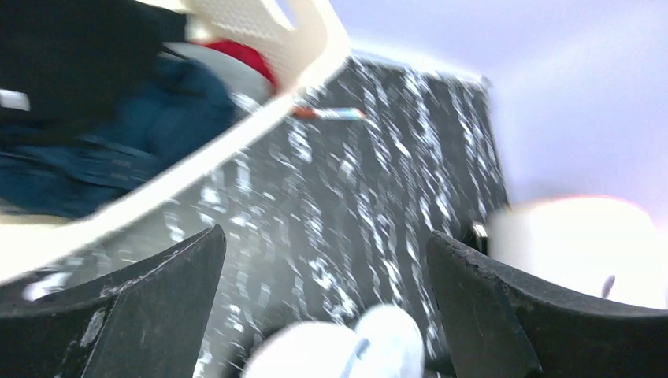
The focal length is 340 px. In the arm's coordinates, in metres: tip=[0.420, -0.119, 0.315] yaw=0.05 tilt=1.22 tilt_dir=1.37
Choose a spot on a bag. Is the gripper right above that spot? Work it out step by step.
Bag: pixel (61, 180)
Going straight down, the gripper lands at: (183, 267)
Error right in the picture ~ -0.124 m
Error up in the picture ~ 0.071 m
Picture right, in the arm's axes = (cos(yaw), sin(yaw)) = (cos(0.05), sin(0.05)) = (0.999, 0.050)
Picture up, in the arm's axes = (-sin(yaw), cos(yaw)) = (-0.050, 0.999)
Move = error right * picture right + error up * picture up = -0.124 * (0.999, 0.050) + 0.071 * (-0.050, 0.999) = (-0.127, 0.065) m
New position = tip + move = (0.420, -0.119) + (-0.127, 0.065) = (0.293, -0.054) m
Length of the move = sqrt((-0.127)**2 + 0.065**2) = 0.143 m
Lined up (within 0.02 m)? 0.143 >= 0.02, so no
